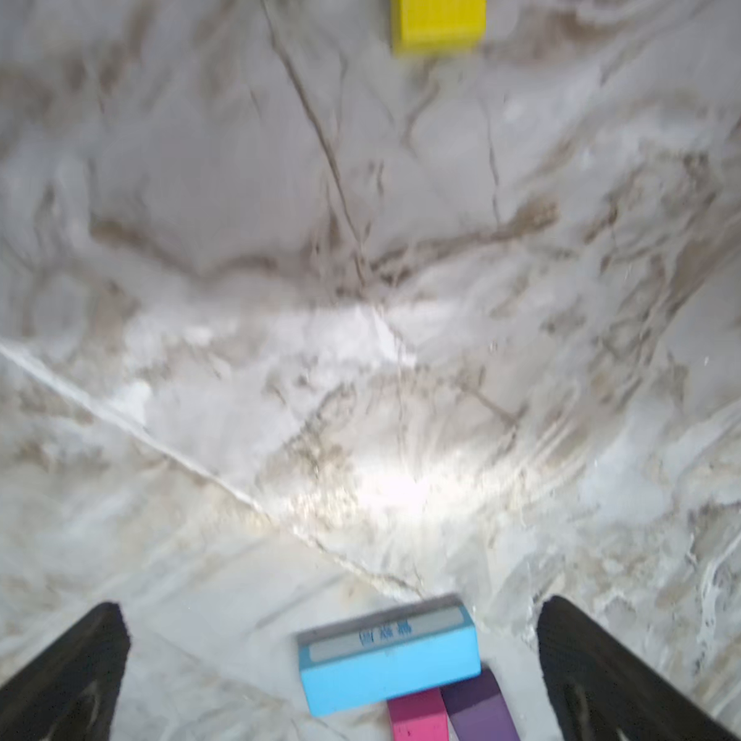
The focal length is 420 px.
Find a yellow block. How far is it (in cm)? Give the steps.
Pixel: (431, 24)
Edges: (393, 26), (485, 26)
Size in pixels = 485 − 393 = 92 px
Physical size ≈ 3.1 cm
Distance from the camera = focal length × physical size ÷ size in pixels = 420 × 3.1 ÷ 92 = 14.2 cm
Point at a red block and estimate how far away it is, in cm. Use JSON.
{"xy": [415, 711], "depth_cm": 21.0}
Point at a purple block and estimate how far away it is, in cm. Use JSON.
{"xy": [477, 708], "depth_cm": 21.0}
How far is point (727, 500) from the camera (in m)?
0.211
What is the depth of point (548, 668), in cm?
8.8
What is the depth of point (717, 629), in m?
0.231
